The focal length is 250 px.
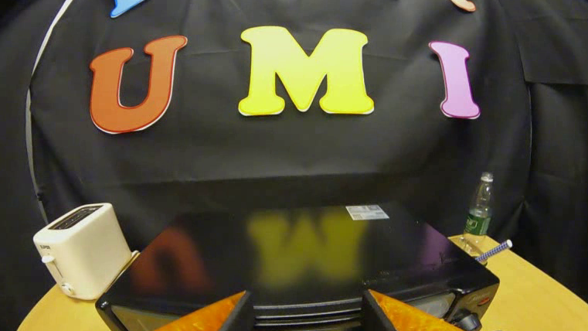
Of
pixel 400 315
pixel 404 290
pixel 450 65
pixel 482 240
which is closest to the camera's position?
pixel 400 315

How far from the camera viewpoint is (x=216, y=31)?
51.3 centimetres

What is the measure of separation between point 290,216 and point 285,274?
4.28 inches

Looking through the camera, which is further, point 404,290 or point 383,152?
point 383,152

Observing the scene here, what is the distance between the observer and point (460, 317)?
125 millimetres

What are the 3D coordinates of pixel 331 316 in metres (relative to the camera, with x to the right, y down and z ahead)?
(0.021, 0.102, 0.121)

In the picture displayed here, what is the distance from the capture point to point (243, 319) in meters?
0.108

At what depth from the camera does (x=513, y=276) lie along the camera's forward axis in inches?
11.62

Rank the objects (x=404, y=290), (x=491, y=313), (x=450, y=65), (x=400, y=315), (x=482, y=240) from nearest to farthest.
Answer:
(x=400, y=315) < (x=404, y=290) < (x=491, y=313) < (x=482, y=240) < (x=450, y=65)

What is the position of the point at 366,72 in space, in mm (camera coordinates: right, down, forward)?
(173, -266, 554)

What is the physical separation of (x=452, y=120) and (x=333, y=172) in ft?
1.254

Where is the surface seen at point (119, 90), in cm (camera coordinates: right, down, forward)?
(-44.8, -23.4, 49.1)

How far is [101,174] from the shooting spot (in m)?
0.507

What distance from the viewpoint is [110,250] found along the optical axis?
363mm

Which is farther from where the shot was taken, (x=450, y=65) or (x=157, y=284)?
(x=450, y=65)

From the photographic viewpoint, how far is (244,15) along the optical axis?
0.517 metres

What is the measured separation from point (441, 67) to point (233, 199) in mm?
683

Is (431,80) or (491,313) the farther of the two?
(431,80)

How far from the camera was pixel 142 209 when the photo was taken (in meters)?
0.534

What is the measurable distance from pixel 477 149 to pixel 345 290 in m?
0.701

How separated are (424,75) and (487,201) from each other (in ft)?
1.311

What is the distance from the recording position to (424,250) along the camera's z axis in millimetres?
181

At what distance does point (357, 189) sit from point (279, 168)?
7.71 inches
